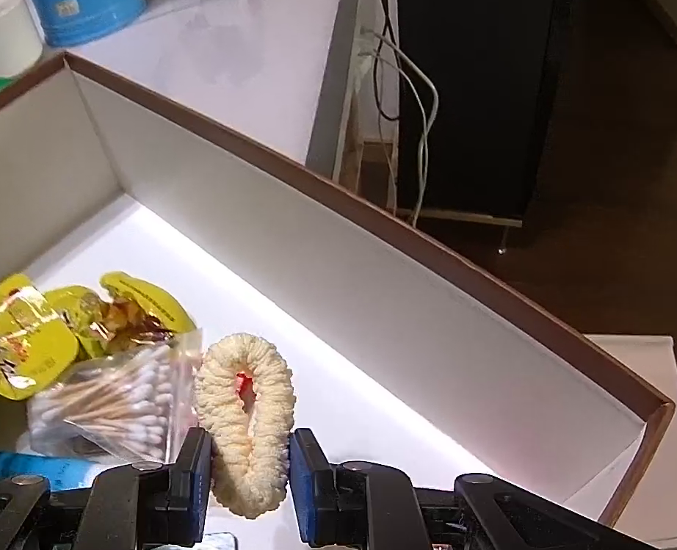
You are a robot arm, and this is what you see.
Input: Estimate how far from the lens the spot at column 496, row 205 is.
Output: about 116.1 cm
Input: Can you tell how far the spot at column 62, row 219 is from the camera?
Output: about 33.7 cm
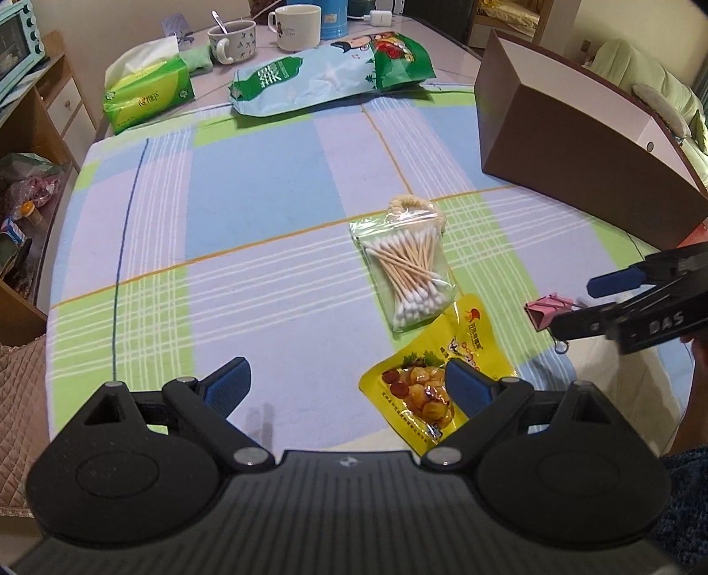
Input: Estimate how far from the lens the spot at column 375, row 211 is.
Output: about 29.6 cm
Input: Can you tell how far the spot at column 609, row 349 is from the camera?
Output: about 23.7 cm
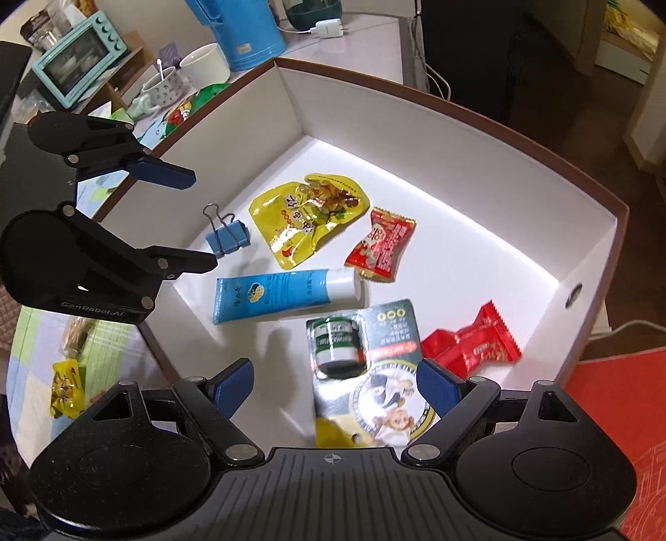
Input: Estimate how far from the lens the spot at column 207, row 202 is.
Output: about 31.8 cm
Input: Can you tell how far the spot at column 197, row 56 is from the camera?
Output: about 44.7 cm
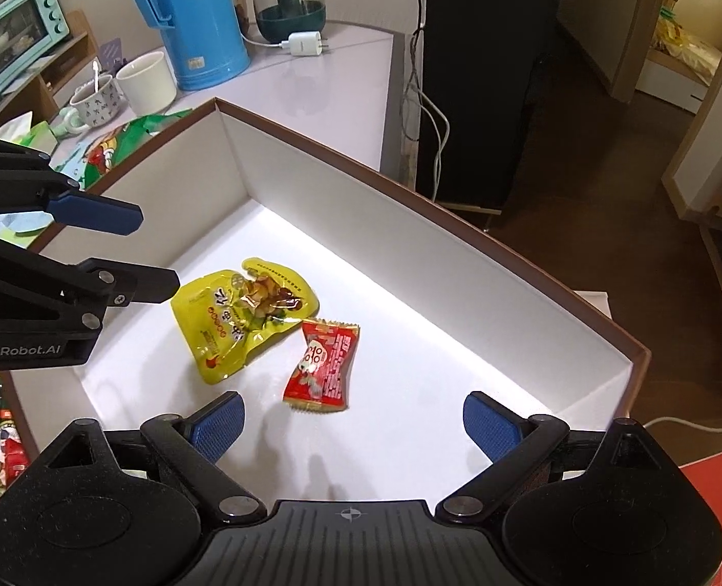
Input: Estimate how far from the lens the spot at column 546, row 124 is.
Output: about 162.5 cm
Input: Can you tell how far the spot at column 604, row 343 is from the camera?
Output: about 16.1 cm
